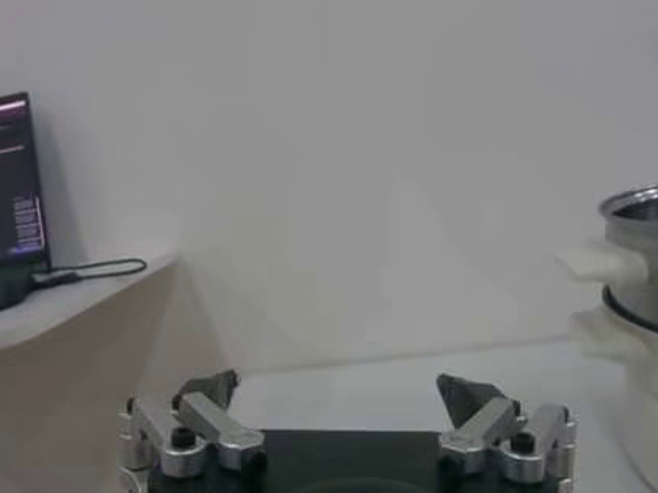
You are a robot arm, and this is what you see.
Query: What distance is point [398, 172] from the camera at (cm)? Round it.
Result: Roughly 70 cm
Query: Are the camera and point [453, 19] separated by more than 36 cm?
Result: Yes
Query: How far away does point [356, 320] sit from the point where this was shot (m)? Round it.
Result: Roughly 0.74 m
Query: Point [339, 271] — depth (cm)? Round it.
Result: Roughly 73 cm
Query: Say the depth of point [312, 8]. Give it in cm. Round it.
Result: Roughly 68 cm
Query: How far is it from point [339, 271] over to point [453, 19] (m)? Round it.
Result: Roughly 0.36 m
